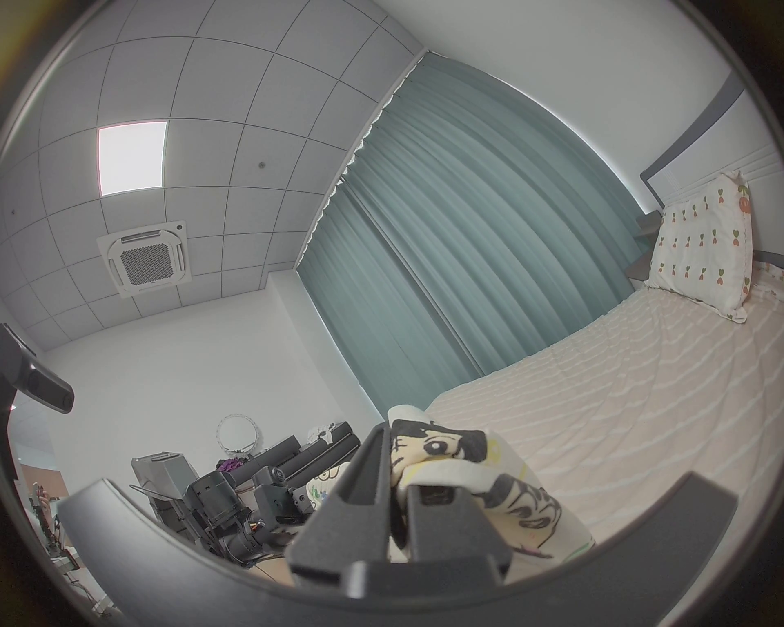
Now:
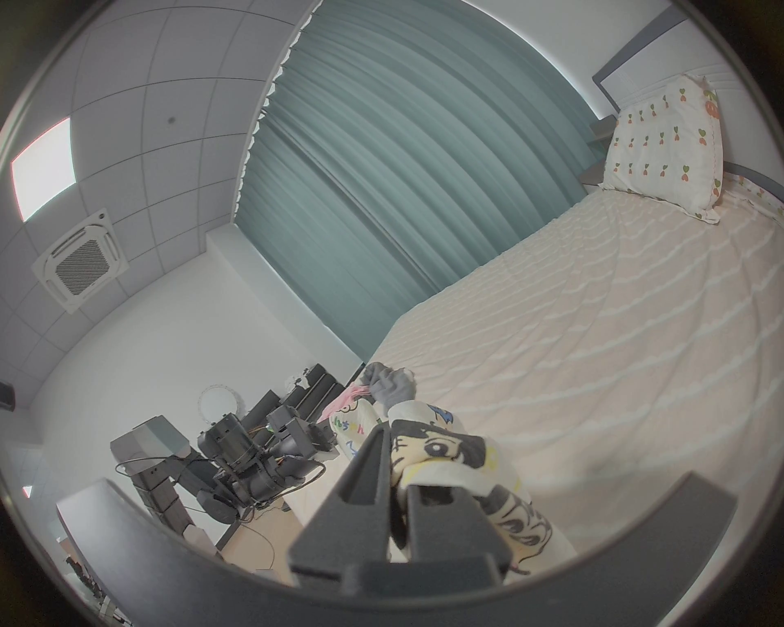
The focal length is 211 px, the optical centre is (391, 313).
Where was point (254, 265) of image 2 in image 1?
[307, 313]
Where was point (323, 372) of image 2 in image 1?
[348, 431]
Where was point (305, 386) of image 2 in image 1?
[328, 441]
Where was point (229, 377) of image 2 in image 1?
[256, 411]
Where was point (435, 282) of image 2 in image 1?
[480, 366]
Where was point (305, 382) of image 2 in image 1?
[329, 437]
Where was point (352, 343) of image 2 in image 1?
[384, 409]
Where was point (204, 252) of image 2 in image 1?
[263, 289]
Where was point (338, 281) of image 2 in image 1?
[384, 347]
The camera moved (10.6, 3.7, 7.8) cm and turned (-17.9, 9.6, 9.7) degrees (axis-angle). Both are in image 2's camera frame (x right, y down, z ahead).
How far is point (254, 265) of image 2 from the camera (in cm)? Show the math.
Same point in image 1: (307, 313)
Lens distortion: too large to triangulate
Estimated depth ~ 249.7 cm
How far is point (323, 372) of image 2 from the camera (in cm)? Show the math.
Same point in image 1: (348, 431)
Lens distortion: too large to triangulate
Estimated depth ~ 256.4 cm
